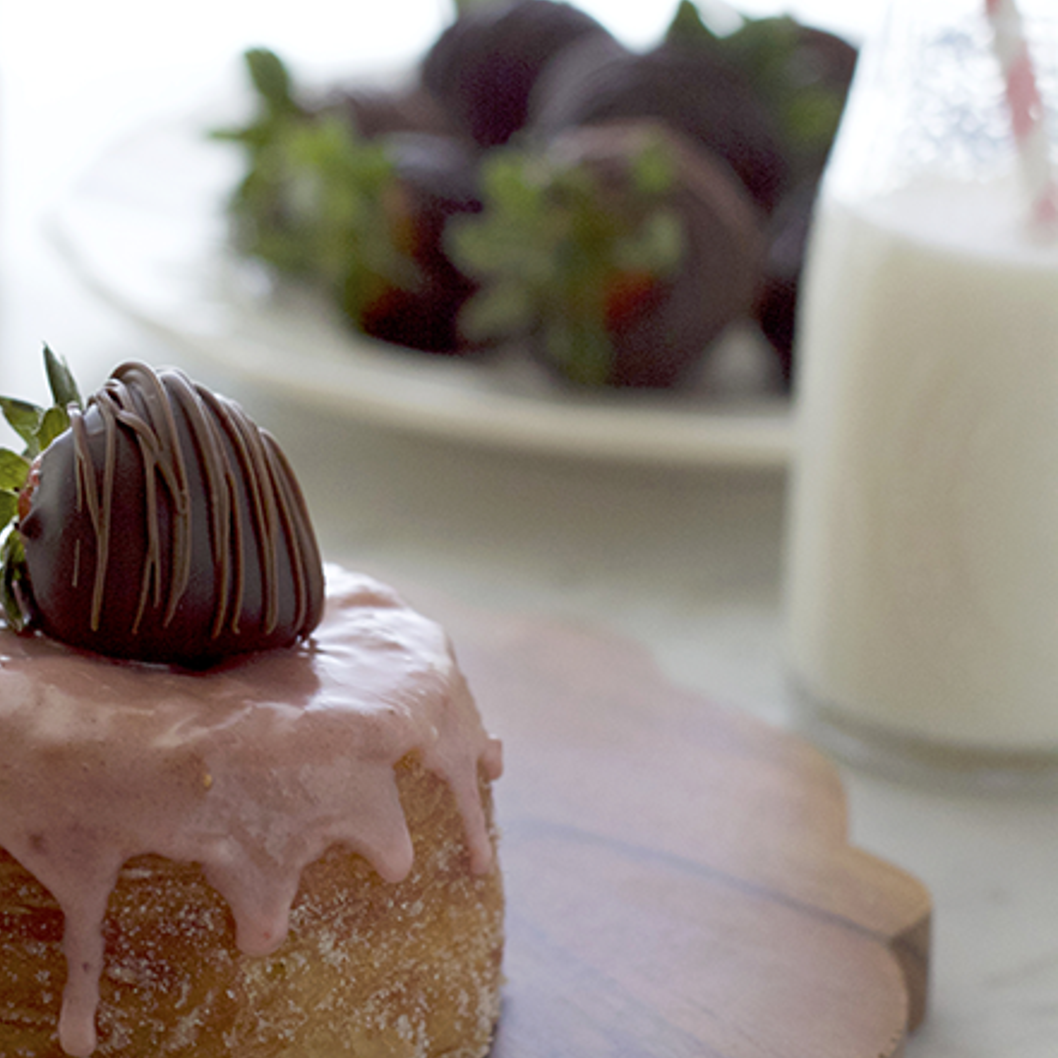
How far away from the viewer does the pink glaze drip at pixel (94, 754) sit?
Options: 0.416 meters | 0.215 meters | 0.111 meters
0.416 meters
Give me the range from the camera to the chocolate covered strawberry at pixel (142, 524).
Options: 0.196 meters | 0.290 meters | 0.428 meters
0.428 meters
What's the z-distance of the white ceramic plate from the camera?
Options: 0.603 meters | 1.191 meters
0.603 meters
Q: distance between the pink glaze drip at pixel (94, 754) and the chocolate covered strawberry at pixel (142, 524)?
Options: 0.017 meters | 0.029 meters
0.029 meters
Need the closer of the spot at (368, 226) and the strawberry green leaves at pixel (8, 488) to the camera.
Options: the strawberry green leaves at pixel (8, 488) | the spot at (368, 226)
the strawberry green leaves at pixel (8, 488)
